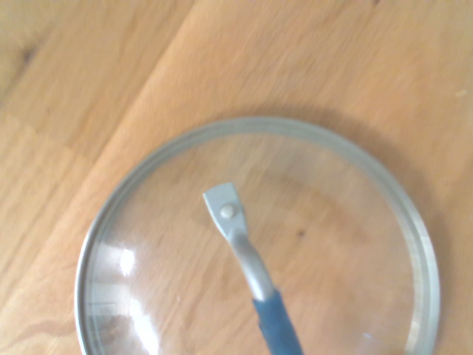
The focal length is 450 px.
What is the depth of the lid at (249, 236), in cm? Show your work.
True size ≈ 15.5 cm
Edge pixels: (87, 236), (428, 236)
Size in the image = 428 − 87 = 341 px
Depth = focal length × true size ÷ size in the image = 450 × 15.5 ÷ 341 = 20.5 cm
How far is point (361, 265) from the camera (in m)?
0.207
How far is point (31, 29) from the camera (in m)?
0.211
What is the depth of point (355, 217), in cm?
20.8
